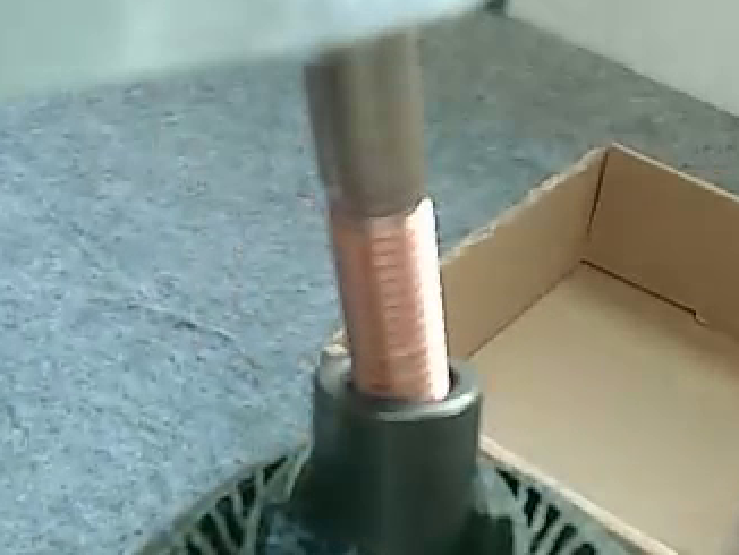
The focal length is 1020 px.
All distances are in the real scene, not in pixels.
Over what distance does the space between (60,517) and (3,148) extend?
0.208m

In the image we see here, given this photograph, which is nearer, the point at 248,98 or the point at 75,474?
the point at 75,474

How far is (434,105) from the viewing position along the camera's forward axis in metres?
0.498

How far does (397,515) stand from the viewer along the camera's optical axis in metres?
0.107

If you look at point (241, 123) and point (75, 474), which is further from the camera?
point (241, 123)

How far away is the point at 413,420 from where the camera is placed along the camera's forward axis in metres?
0.102

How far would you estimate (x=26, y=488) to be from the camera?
29.6 centimetres

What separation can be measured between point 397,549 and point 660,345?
0.865 ft

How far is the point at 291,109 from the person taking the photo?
1.602ft

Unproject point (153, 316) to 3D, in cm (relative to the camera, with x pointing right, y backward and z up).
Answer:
(-7.4, -35.9, -1.3)

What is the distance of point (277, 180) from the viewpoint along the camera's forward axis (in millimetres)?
436

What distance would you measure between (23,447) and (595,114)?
31.2 cm

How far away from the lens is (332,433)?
0.107 meters

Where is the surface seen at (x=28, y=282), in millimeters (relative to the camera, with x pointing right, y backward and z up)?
(-119, -371, -2)

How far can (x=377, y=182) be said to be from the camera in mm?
95

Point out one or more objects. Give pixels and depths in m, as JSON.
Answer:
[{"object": "dark sleeve", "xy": [391, 524], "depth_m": 0.107}]

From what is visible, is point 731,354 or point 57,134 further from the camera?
point 57,134

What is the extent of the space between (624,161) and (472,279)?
7.9 centimetres
